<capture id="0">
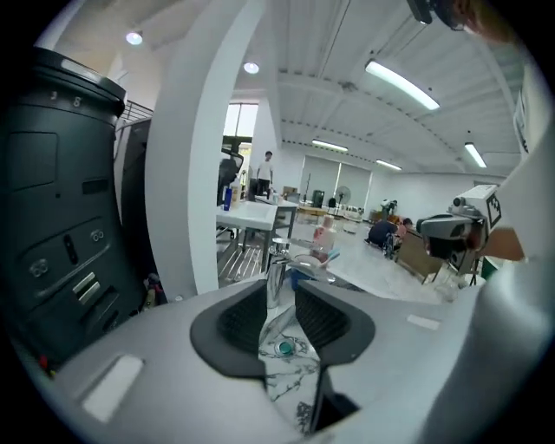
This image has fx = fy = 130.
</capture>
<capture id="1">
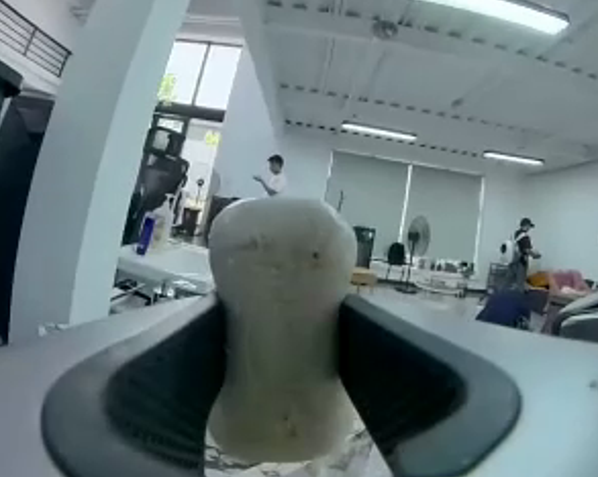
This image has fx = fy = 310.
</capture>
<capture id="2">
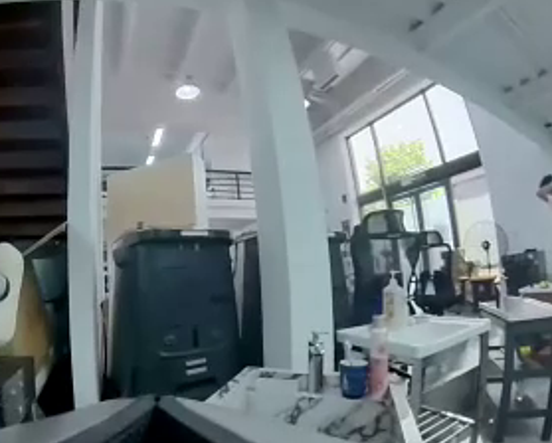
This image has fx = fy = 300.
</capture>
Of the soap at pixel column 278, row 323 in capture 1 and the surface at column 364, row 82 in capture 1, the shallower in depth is the soap at pixel column 278, row 323 in capture 1.
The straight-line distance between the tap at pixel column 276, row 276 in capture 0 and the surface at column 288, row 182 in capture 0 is 514 cm.
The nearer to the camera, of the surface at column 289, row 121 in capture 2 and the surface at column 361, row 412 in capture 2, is the surface at column 361, row 412 in capture 2.
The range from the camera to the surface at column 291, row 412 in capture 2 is 76 cm.
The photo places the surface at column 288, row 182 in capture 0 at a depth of 512 cm.
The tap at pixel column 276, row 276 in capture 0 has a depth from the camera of 26 cm.
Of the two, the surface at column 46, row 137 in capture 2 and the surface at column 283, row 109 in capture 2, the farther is the surface at column 46, row 137 in capture 2.
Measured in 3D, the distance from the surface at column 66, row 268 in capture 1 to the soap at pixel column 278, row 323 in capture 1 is 88 cm.
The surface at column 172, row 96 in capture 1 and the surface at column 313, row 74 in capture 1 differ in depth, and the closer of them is the surface at column 313, row 74 in capture 1.
